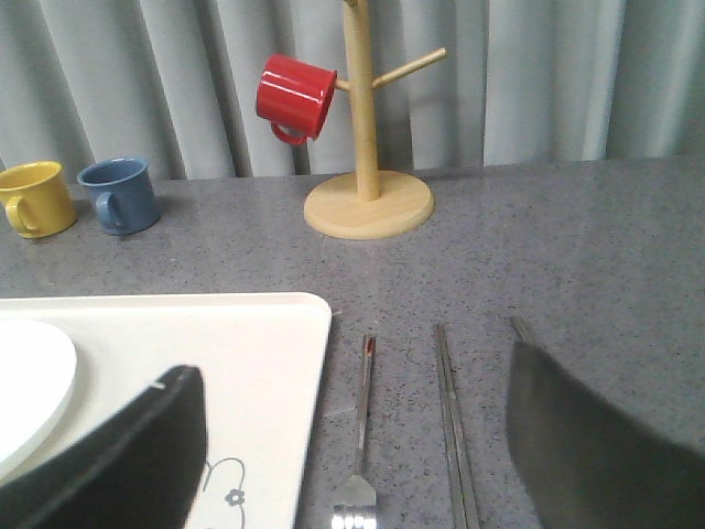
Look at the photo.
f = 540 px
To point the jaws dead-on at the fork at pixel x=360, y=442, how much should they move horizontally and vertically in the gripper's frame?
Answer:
You'd move 0.3 cm to the right and 16.8 cm down.
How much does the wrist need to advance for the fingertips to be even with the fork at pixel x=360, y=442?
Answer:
About 18.9 cm, forward only.
